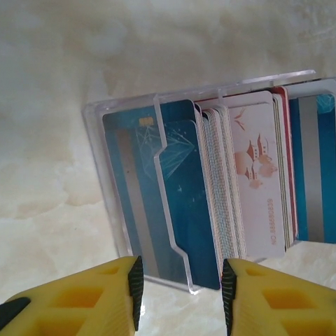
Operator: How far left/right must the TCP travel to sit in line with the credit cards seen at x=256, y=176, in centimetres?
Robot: right by 3.7 centimetres
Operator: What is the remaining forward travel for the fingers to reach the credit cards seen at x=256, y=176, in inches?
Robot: approx. 2.2 inches
